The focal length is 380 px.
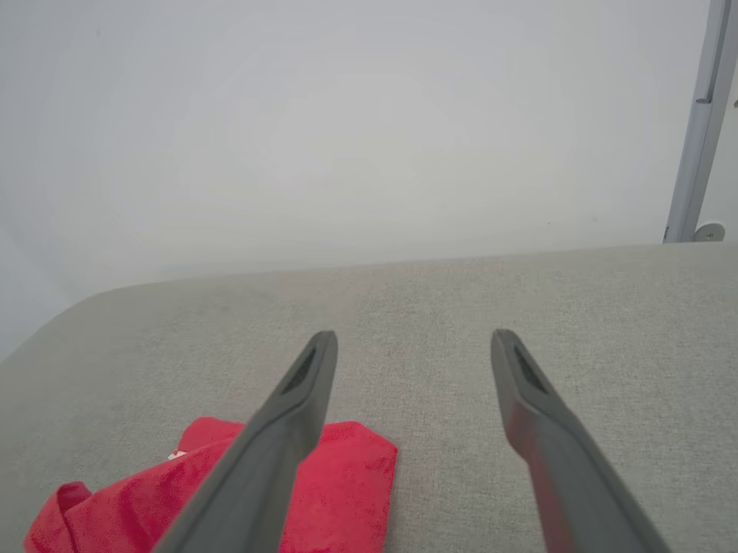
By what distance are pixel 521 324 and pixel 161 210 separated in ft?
2.182

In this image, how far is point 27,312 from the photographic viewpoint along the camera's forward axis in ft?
3.233

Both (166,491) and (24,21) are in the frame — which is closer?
(166,491)

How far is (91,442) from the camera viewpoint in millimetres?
382

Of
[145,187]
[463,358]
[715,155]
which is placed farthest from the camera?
[145,187]

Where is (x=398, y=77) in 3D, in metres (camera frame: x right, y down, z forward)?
(0.041, -0.271, 0.513)

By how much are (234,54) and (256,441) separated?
1.954ft

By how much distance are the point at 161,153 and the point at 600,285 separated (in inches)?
26.67

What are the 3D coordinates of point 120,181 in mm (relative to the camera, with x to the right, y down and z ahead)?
(-437, -168, 709)

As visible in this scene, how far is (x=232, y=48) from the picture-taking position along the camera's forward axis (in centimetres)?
53.4

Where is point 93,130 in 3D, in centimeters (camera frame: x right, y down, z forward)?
(-45.0, -24.1, 65.7)

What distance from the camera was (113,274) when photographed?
852 mm

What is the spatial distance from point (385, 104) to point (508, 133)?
0.591ft

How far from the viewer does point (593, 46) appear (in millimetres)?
445

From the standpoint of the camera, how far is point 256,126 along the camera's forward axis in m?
0.597

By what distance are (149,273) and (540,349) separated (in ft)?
2.579

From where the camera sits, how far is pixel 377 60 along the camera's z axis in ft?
1.662

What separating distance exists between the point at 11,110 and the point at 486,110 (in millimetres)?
775

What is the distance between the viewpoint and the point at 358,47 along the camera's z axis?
1.641 feet

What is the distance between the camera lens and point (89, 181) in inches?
28.48

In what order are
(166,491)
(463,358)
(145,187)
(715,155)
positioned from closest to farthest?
(166,491) < (463,358) < (715,155) < (145,187)

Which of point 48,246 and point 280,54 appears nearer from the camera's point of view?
point 280,54

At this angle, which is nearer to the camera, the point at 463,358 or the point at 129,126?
the point at 463,358
